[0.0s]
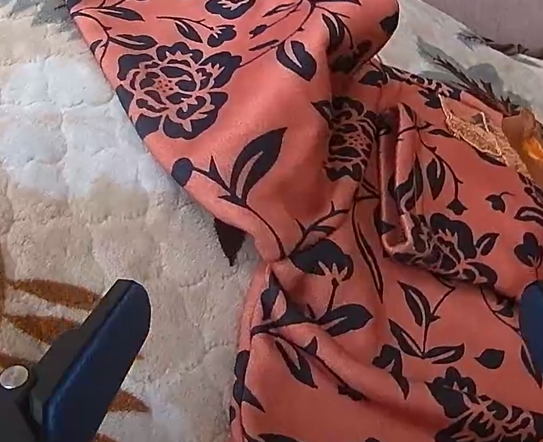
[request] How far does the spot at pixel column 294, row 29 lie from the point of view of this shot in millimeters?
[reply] ~192 mm
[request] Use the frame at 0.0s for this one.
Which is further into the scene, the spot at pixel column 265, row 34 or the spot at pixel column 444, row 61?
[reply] The spot at pixel column 444, row 61
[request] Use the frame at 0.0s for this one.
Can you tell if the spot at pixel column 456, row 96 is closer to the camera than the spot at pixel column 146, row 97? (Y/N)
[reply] N
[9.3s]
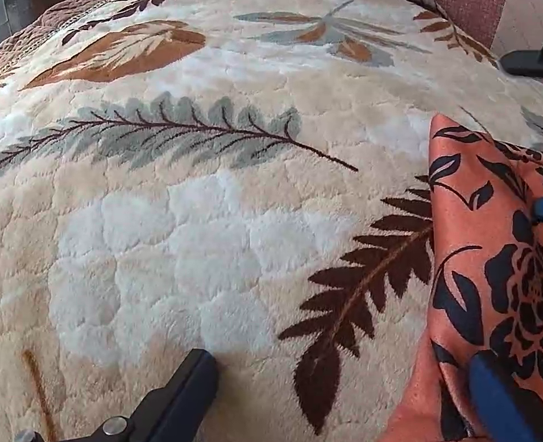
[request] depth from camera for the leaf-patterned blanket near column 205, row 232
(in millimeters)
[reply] ~146 mm
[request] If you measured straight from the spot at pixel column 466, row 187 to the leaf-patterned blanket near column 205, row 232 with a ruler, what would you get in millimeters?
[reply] ~114 mm
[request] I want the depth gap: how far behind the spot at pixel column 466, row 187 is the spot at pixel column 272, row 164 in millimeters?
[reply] ~37 mm
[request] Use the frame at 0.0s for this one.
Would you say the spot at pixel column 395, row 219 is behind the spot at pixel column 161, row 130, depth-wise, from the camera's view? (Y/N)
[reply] Y
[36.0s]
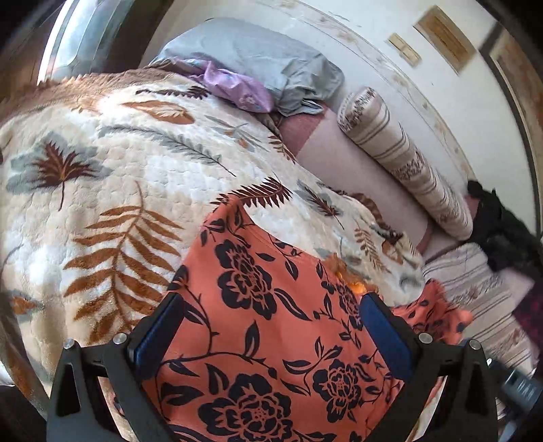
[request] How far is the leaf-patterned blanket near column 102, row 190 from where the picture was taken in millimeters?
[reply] ~164 mm
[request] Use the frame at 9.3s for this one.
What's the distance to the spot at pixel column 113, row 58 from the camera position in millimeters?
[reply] ~249 mm
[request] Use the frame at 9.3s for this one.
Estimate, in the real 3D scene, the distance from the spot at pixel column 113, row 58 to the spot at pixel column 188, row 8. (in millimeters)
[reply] ~117 mm
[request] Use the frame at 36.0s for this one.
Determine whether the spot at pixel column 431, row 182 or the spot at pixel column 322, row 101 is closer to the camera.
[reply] The spot at pixel column 431, row 182
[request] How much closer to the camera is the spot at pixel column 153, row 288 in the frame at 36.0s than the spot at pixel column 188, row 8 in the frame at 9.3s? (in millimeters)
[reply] 165 mm
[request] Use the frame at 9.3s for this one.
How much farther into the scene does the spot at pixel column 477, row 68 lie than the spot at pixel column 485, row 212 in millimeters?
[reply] ~156 mm
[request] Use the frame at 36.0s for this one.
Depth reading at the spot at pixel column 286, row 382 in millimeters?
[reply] ~140 mm
